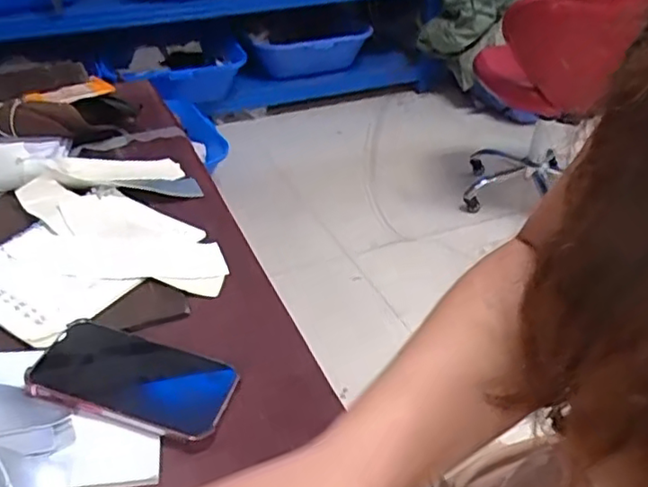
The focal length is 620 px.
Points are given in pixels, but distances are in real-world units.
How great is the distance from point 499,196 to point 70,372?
1648 millimetres

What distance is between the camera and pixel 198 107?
2.121 meters

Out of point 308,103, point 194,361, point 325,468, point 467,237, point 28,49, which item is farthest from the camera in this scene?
point 308,103

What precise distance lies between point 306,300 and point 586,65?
0.891 meters

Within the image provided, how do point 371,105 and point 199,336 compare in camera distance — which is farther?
point 371,105

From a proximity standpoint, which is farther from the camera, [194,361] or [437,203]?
[437,203]

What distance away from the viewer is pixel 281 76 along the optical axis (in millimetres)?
2412

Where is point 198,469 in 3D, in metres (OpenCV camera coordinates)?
(-0.086, 0.153, 0.420)

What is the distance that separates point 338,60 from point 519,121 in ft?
2.494

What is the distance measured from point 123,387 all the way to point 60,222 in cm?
24.2

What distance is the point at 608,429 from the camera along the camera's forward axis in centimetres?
19.8

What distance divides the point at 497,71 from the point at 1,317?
1567 millimetres

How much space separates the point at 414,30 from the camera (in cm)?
262.7

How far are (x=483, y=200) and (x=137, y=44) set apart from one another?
1.321 metres

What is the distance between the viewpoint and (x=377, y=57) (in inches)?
103.83

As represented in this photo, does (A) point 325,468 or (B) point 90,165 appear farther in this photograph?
(B) point 90,165

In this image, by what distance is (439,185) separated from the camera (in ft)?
7.128

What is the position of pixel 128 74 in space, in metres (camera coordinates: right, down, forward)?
(-0.749, -0.646, 2.328)

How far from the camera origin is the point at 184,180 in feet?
2.308

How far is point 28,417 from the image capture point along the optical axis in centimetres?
42.5

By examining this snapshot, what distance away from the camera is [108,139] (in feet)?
2.545

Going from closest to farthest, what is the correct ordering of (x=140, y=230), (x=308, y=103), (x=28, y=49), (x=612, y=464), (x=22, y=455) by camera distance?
(x=612, y=464) → (x=22, y=455) → (x=140, y=230) → (x=28, y=49) → (x=308, y=103)

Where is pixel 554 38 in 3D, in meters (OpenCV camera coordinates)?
(0.535, -0.479, 1.496)
